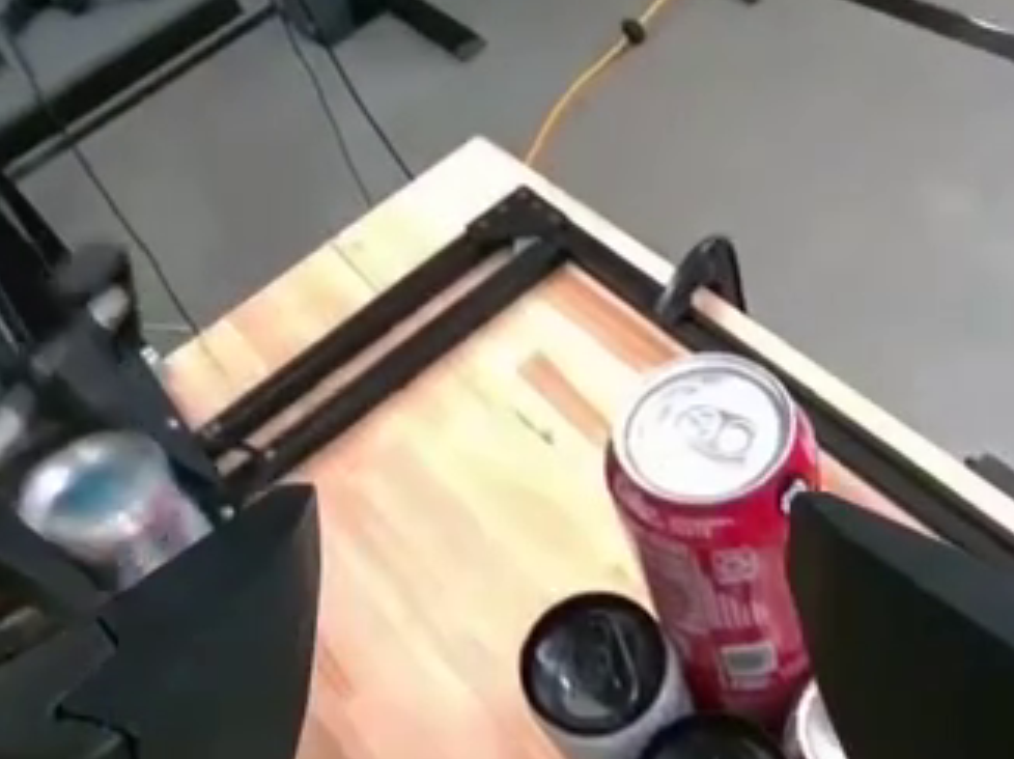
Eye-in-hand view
Q: Hey, how wide's the lid at (595, 648)?
A: 5.3 centimeters or so.
Q: How far does the camera sit from the tall red can?
A: Around 29.2 centimeters.
